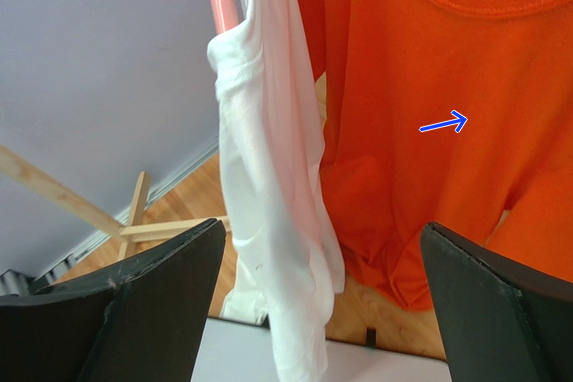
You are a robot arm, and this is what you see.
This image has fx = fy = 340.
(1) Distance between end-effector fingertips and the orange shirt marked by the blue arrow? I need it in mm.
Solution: approx. 190 mm
